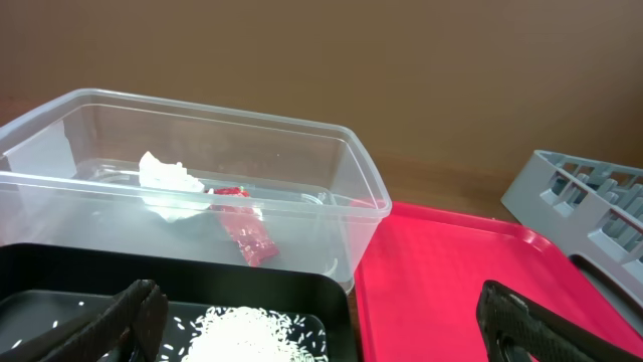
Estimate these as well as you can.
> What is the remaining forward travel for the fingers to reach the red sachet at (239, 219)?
The axial distance from the jaws to the red sachet at (239, 219) is 14.3 cm.
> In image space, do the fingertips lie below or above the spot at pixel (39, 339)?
In the image, the fingertips are above the spot at pixel (39, 339).
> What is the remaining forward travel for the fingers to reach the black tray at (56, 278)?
The axial distance from the jaws to the black tray at (56, 278) is 11.8 cm.
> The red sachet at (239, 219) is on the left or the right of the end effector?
From the hand's current position, the red sachet at (239, 219) is to the left.
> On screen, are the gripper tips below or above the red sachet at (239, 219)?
In the photo, the gripper tips are below the red sachet at (239, 219).
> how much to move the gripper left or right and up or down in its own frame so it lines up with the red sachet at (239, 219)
To center the red sachet at (239, 219) on the tool axis, the gripper moves 6.4 cm to the left and 6.5 cm down.
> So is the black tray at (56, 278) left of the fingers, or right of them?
Aligning the TCP with the black tray at (56, 278) requires a shift to the left.
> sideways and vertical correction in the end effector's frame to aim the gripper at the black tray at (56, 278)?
The in-plane displacement from the gripper axis to the black tray at (56, 278) amounts to 20.3 cm to the left and 10.3 cm down.
